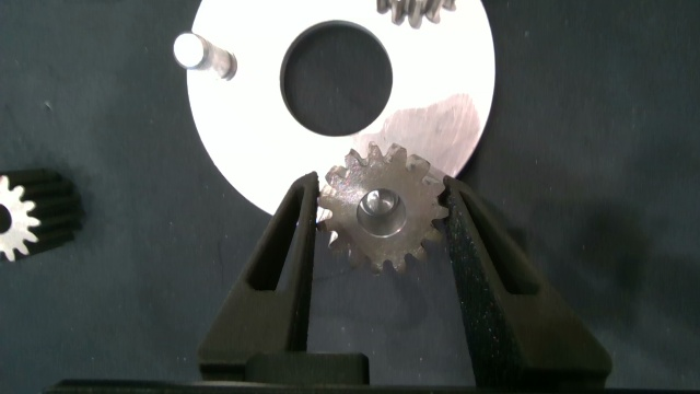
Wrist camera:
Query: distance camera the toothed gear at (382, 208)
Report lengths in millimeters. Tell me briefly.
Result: The toothed gear at (382, 208) sits 115 millimeters from the camera.
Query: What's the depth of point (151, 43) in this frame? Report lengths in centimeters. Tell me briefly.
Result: Relative to the camera, point (151, 43) sits at a depth of 16.8 centimeters.
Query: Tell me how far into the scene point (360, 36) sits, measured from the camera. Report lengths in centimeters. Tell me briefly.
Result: Measured from the camera, point (360, 36) is 15.8 centimeters away.
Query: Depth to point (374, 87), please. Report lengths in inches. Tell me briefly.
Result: Point (374, 87) appears at a camera distance of 6.3 inches.
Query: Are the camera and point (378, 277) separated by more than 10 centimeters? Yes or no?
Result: Yes.
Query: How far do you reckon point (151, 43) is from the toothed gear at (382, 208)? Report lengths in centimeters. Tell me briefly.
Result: The real-world distance between point (151, 43) and the toothed gear at (382, 208) is approximately 14.0 centimeters.
